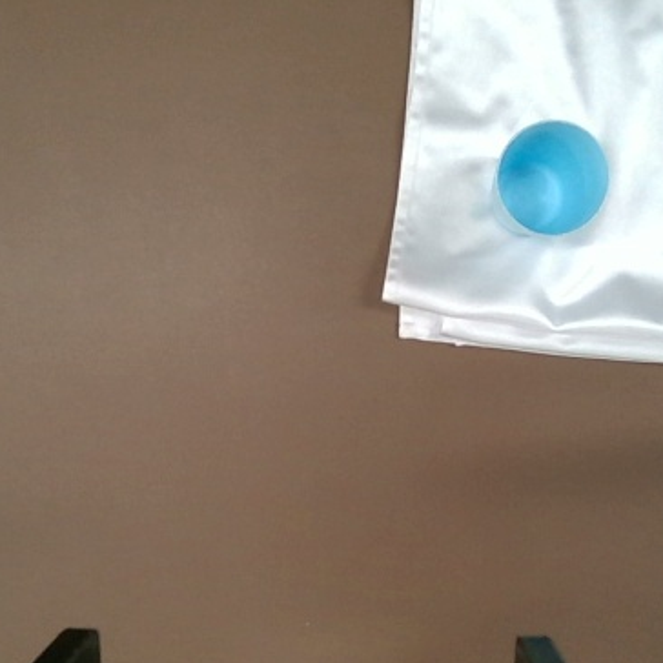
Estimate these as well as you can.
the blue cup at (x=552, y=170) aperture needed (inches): 2.9
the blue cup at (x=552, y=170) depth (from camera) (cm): 47.3
